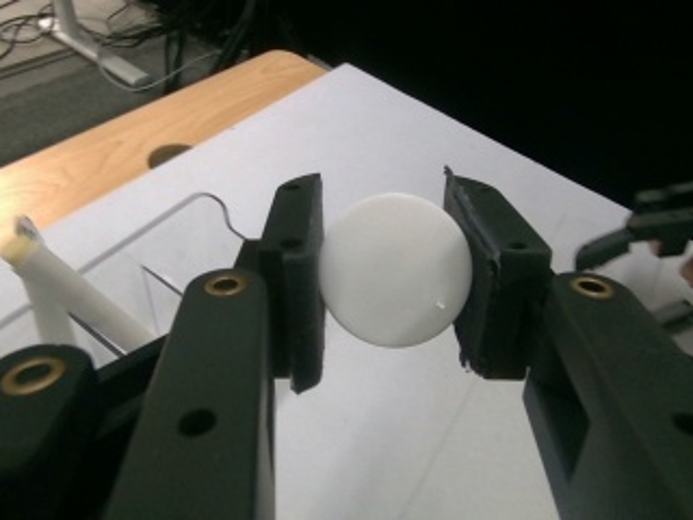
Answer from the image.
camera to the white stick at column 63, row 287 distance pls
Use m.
0.178m
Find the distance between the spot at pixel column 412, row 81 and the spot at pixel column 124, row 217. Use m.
1.177m
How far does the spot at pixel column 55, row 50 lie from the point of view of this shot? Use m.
1.598m
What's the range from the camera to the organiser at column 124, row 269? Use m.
0.217m
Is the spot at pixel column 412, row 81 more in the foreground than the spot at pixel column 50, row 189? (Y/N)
N
